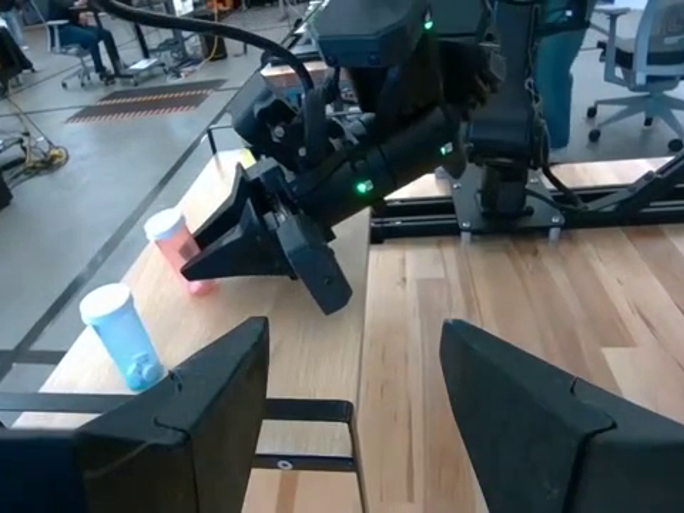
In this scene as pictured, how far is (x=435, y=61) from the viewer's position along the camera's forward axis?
0.285 metres

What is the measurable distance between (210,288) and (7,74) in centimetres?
539.2

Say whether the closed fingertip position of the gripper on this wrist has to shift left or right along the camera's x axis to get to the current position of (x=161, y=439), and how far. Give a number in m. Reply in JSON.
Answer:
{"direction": "left", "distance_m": 0.027}

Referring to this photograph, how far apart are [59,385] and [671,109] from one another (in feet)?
10.998

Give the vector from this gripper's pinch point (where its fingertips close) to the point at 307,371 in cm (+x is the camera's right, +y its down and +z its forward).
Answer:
(-2.5, 4.5, 15.1)

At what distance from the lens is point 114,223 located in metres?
2.616

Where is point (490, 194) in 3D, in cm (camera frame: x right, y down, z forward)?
(18.7, -7.8, 59.0)

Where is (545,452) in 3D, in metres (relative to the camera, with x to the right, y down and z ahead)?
(0.030, 0.029, 0.069)

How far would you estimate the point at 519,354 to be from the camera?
0.087 meters

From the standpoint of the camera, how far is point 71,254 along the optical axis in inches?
93.91

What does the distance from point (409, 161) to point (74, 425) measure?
0.256 m

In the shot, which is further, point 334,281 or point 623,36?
point 623,36

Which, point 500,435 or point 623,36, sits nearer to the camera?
point 500,435

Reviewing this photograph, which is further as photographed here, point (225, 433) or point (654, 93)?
point (654, 93)

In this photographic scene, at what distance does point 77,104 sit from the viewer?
15.395 ft

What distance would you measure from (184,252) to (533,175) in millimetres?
508

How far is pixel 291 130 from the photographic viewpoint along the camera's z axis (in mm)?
295

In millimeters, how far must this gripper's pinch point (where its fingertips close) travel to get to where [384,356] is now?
355

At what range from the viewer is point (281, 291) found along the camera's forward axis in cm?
32.3

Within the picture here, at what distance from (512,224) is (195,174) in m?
2.780

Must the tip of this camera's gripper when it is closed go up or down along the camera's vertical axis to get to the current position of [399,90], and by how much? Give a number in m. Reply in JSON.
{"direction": "up", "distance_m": 0.121}

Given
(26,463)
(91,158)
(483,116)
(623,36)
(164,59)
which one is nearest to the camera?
(26,463)

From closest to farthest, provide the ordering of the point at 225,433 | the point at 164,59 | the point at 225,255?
1. the point at 225,433
2. the point at 225,255
3. the point at 164,59

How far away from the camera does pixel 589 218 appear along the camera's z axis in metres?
0.584

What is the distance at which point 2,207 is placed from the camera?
295.6 cm

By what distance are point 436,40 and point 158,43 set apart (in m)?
6.104

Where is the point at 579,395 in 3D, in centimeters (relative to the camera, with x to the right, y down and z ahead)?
(3.6, 2.1, 7.1)
